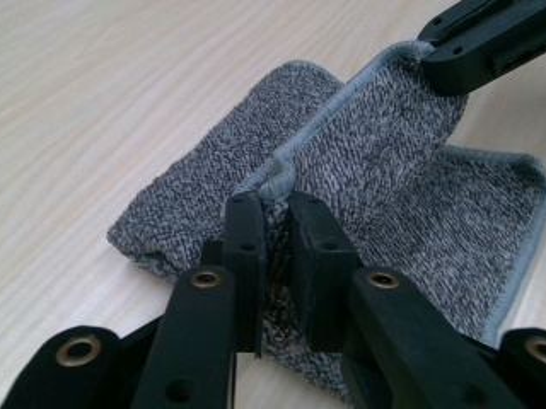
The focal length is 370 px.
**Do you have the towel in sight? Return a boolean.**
true

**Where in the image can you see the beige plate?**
No beige plate in view, so I can't say.

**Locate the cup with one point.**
I can't find the cup in this picture.

